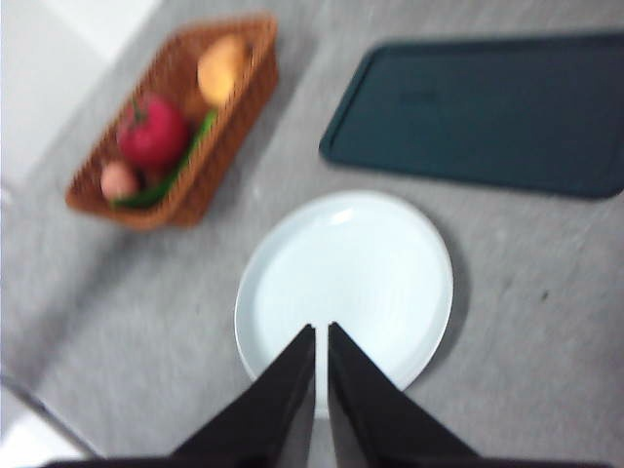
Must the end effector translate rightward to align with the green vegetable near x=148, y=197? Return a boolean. false
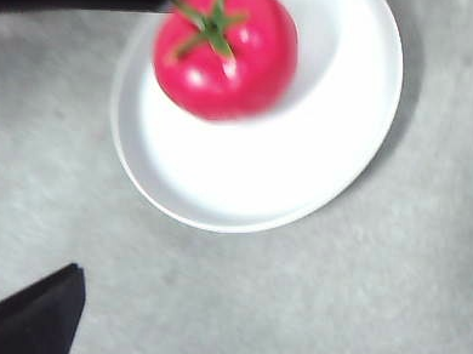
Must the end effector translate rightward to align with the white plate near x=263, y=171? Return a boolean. false
